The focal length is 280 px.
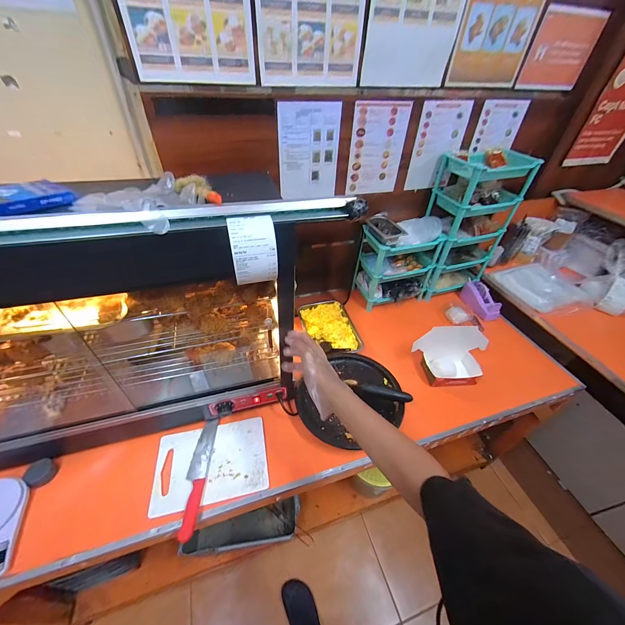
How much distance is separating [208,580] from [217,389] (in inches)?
38.05

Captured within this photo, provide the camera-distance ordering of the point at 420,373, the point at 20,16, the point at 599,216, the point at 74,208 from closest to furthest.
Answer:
the point at 74,208 → the point at 20,16 → the point at 420,373 → the point at 599,216

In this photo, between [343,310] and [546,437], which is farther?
[546,437]

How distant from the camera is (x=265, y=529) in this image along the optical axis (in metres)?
1.22

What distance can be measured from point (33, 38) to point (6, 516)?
113.6 cm

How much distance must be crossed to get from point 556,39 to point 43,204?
157.7cm

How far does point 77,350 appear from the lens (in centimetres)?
69.6

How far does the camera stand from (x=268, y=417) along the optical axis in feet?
2.94

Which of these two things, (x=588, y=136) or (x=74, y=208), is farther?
(x=588, y=136)

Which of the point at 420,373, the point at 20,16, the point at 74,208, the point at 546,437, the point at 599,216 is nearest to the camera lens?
the point at 74,208

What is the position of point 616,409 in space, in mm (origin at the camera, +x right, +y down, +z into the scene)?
(1282, 411, 1175)

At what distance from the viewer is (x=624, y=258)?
116.9 centimetres

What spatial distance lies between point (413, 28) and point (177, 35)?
2.127ft

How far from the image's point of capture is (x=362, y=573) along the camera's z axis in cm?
126.1

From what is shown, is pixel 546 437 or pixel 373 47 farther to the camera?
pixel 546 437

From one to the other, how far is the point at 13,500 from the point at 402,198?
1537 millimetres

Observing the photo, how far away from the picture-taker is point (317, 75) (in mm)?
817

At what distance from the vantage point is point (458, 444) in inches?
57.47

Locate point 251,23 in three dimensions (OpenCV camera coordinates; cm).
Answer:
(-15.6, -73.2, 70.5)

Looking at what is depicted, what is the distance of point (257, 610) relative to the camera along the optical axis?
1146mm

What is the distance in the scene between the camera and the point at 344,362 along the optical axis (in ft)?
3.37

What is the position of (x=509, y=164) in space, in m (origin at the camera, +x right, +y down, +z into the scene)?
(0.759, -0.573, 1.075)

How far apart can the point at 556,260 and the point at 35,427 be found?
2.15 meters
